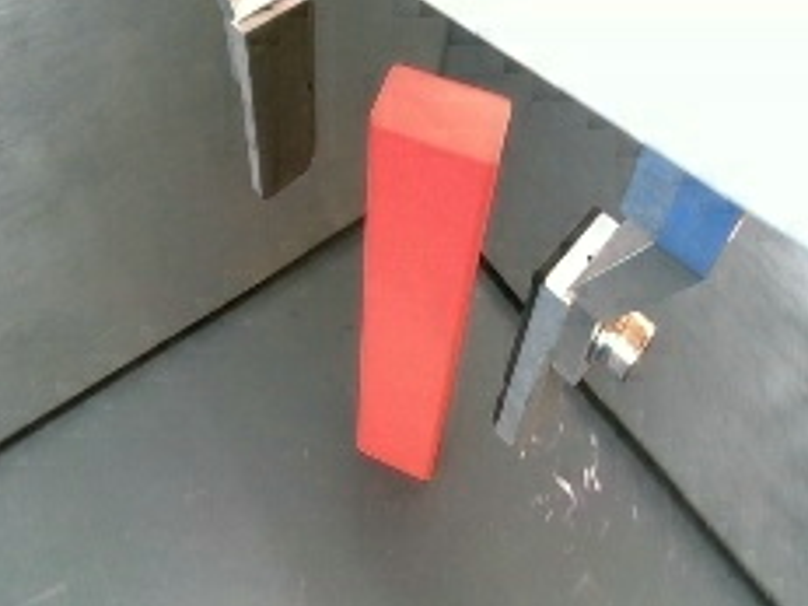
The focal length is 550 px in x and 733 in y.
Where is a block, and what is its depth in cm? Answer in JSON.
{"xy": [435, 145], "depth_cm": 16.2}
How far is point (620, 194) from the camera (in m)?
0.29
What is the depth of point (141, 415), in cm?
29.6
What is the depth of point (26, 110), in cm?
26.6
